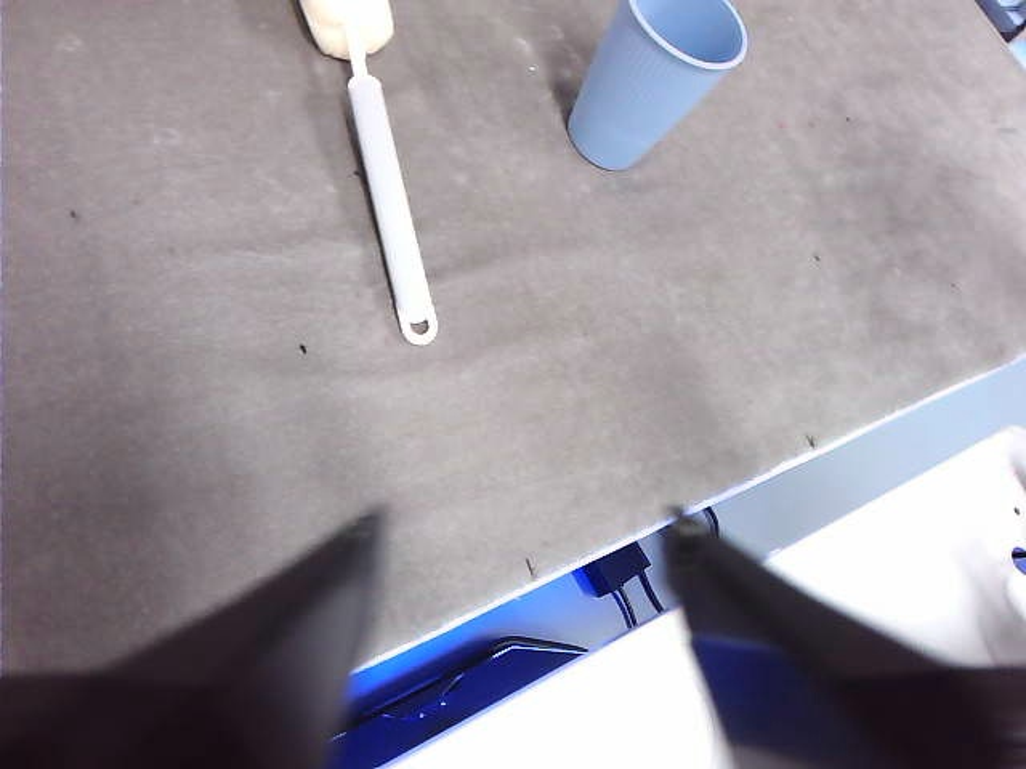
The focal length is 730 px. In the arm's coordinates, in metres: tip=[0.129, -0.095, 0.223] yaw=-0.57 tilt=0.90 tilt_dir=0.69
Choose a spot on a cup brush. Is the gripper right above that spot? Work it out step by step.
Cup brush: at (388, 177)
Going straight down, the gripper lands at: (340, 689)
Gap right in the image ≈ -0.006 m (measured parallel to the ground, though from here the point appears right of the landing spot)
Gap up in the image ≈ 0.261 m
Image right, in the arm's axes = (cos(yaw), sin(yaw)) = (cos(-0.57), sin(-0.57)) = (0.842, -0.540)
Image up, in the arm's axes = (-sin(yaw), cos(yaw)) = (0.540, 0.842)
Move = gap right × image right + gap up × image up = -0.006 × (0.842, -0.540) + 0.261 × (0.540, 0.842) = (0.136, 0.223) m
Target = tip + move = (0.129, -0.095) + (0.136, 0.223) = (0.265, 0.128) m
Length of the move = √(0.136² + 0.223²) = 0.261 m
Lined up (within 0.02 m)? 0.261 ≥ 0.02, so no
